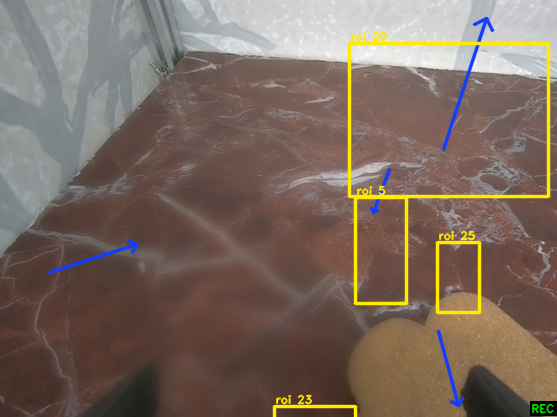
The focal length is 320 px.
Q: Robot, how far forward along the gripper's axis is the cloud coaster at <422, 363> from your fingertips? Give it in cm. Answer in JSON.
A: {"answer_cm": 4.9}
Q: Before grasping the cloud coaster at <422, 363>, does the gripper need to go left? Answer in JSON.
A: {"answer": false}
